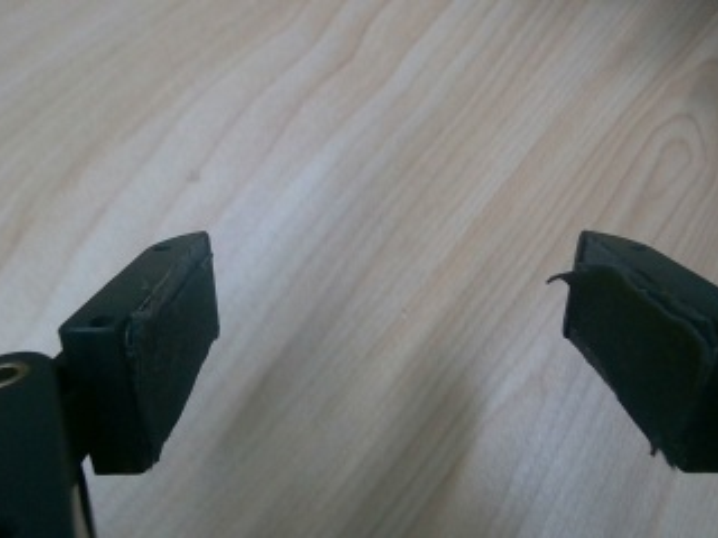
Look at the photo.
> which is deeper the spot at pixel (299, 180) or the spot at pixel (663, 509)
I think the spot at pixel (299, 180).
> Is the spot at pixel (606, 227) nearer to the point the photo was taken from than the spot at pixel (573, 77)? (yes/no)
yes
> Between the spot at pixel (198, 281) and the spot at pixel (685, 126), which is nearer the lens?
It's the spot at pixel (198, 281).
